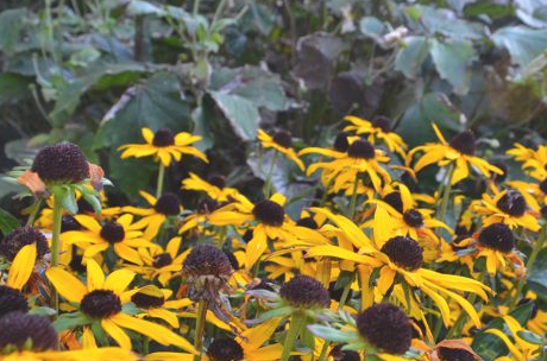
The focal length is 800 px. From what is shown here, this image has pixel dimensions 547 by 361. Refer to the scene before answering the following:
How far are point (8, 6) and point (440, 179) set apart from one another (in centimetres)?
186

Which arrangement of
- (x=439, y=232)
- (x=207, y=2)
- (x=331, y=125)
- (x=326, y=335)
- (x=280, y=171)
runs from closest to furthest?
1. (x=326, y=335)
2. (x=439, y=232)
3. (x=280, y=171)
4. (x=331, y=125)
5. (x=207, y=2)

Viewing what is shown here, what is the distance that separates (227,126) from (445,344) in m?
1.42

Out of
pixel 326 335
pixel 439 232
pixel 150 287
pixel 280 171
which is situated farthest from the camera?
pixel 280 171

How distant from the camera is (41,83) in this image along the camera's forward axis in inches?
93.0

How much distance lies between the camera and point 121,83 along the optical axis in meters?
2.15

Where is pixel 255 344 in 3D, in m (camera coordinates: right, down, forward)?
(-0.02, 0.18, 0.89)

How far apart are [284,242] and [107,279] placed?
219 millimetres

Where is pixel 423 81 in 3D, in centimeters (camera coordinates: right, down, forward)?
(44, -29, 230)

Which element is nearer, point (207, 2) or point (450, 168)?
point (450, 168)

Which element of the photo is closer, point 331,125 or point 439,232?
point 439,232

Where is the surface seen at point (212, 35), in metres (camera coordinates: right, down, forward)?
(-0.15, -0.36, 1.99)

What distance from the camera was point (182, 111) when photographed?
6.52 feet

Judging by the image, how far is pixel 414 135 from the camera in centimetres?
210

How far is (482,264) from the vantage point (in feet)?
3.78

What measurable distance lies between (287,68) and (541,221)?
154 centimetres

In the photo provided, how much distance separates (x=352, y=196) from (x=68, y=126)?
1031mm

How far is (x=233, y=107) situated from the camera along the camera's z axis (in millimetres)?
1905

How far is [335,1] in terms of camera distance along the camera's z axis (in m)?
2.31

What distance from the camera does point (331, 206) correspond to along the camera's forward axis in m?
1.61

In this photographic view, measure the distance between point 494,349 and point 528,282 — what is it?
357 millimetres

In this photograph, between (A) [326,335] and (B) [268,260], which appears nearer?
(A) [326,335]

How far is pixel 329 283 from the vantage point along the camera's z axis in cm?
95
